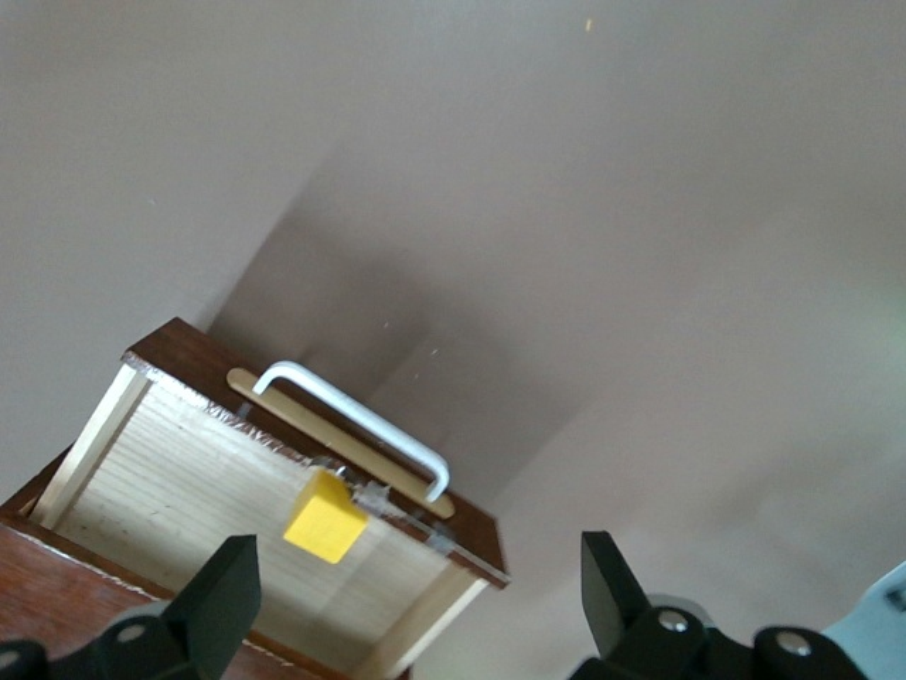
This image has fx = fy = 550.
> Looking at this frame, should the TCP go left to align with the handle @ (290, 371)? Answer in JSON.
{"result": true}
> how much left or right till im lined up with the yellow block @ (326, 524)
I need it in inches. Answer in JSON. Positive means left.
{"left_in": 3}
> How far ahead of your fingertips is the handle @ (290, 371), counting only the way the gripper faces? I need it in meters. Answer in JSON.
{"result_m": 0.24}
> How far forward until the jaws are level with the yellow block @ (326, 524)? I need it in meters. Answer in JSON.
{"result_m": 0.25}
